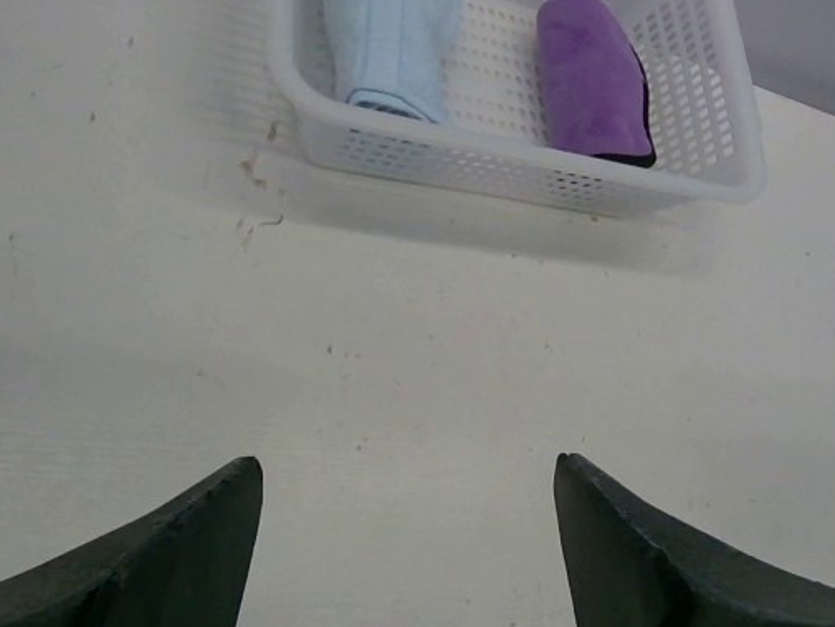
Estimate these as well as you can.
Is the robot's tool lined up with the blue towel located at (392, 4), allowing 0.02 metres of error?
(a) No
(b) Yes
a
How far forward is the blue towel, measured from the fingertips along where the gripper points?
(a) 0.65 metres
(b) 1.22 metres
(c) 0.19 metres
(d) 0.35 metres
d
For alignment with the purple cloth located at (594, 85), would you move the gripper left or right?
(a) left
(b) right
b
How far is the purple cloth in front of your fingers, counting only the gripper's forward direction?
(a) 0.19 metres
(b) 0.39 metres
b
